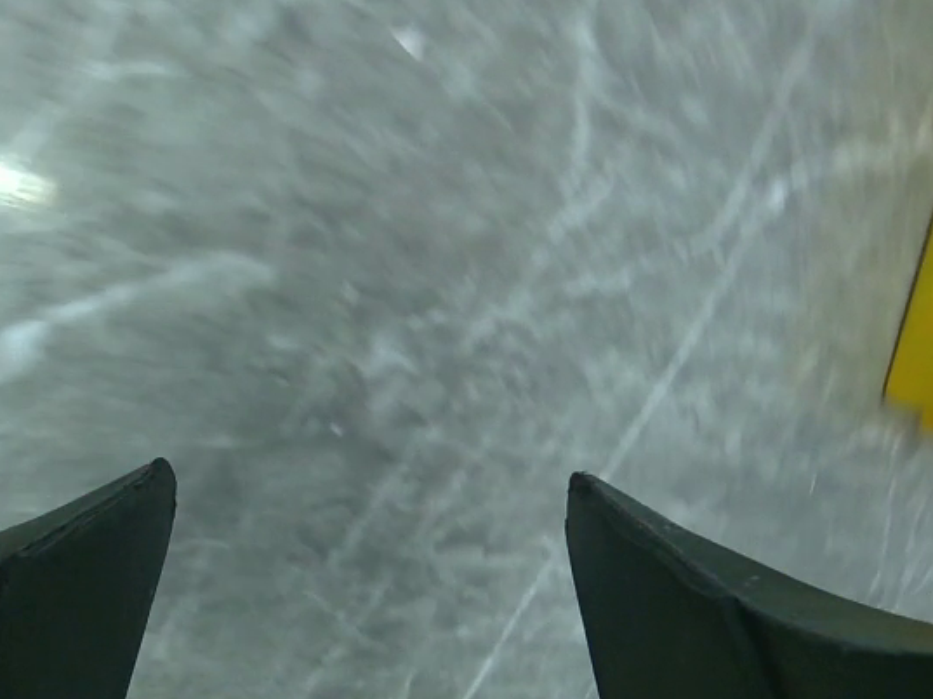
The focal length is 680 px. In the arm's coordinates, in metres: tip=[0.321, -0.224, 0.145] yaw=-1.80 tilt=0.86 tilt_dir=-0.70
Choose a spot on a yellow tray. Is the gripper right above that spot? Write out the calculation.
Yellow tray: at (921, 374)
Going straight down, the gripper lands at: (223, 407)
Gap right in the image: about 0.431 m
Gap up in the image: about 0.002 m
Image right, in the arm's axes = (cos(yaw), sin(yaw)) = (cos(-1.80), sin(-1.80)) = (-0.227, -0.974)
Image up, in the arm's axes = (-sin(yaw), cos(yaw)) = (0.974, -0.227)
Move = gap right * image right + gap up * image up = 0.431 * (-0.227, -0.974) + 0.002 * (0.974, -0.227) = (-0.096, -0.420) m
Target = tip + move = (0.321, -0.224) + (-0.096, -0.420) = (0.225, -0.644) m
Distance to move = sqrt((-0.096)^2 + (-0.420)^2) = 0.431 m
Lined up (within 0.02 m)? 0.431 >= 0.02, so no
